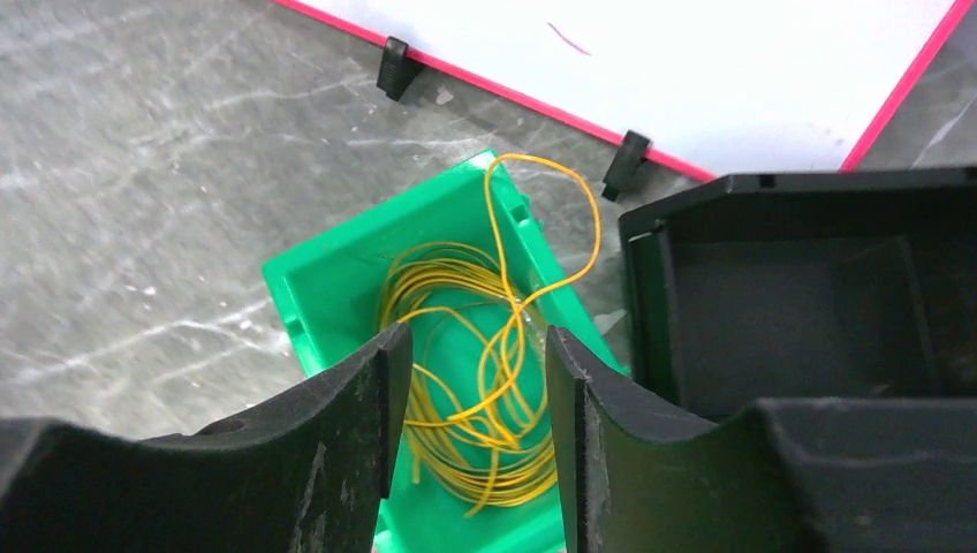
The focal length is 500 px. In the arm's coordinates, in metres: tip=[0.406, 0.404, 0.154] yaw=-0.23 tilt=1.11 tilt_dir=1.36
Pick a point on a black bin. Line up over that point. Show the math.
Black bin: pixel (802, 273)
Spot straight below the gripper: (499, 364)
Error right in the image ≈ 0.176 m
Error up in the image ≈ 0.051 m
Image right, in the arm's axes = (cos(yaw), sin(yaw)) = (cos(-0.23), sin(-0.23)) = (0.974, -0.228)
Image up, in the arm's axes = (-sin(yaw), cos(yaw)) = (0.228, 0.974)
Move = error right * image right + error up * image up = 0.176 * (0.974, -0.228) + 0.051 * (0.228, 0.974) = (0.183, 0.010) m
New position = tip + move = (0.406, 0.404) + (0.183, 0.010) = (0.589, 0.414) m
Length of the move = sqrt(0.183^2 + 0.010^2) = 0.183 m
Already lined up (within 0.02 m)? 0.183 >= 0.02, so no
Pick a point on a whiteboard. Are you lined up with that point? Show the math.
Whiteboard: pixel (762, 85)
Spot straight below the gripper: (499, 364)
Error right in the image ≈ 0.129 m
Error up in the image ≈ 0.127 m
Image right, in the arm's axes = (cos(yaw), sin(yaw)) = (cos(-0.23), sin(-0.23)) = (0.974, -0.228)
Image up, in the arm's axes = (-sin(yaw), cos(yaw)) = (0.228, 0.974)
Move = error right * image right + error up * image up = 0.129 * (0.974, -0.228) + 0.127 * (0.228, 0.974) = (0.155, 0.094) m
New position = tip + move = (0.406, 0.404) + (0.155, 0.094) = (0.561, 0.498) m
Length of the move = sqrt(0.155^2 + 0.094^2) = 0.181 m
Lined up (within 0.02 m)? 0.181 >= 0.02, so no
